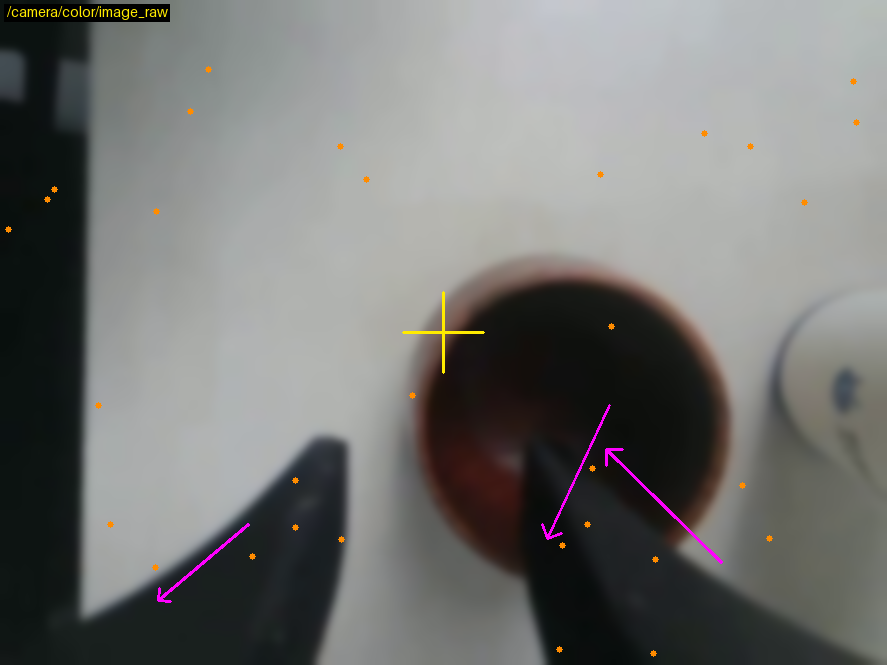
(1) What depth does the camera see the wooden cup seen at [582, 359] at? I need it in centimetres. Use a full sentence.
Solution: The wooden cup seen at [582, 359] is at a depth of 21.0 cm.
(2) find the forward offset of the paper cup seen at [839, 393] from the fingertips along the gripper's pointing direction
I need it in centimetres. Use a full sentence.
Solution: Only counting the approach direction, the paper cup seen at [839, 393] is forward of the fingertip plane by 5.4 cm.
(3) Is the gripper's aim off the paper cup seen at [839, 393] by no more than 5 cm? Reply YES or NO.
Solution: NO.
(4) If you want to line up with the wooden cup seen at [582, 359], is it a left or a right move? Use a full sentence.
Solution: Compared with the jaws, the wooden cup seen at [582, 359] is off to the right.
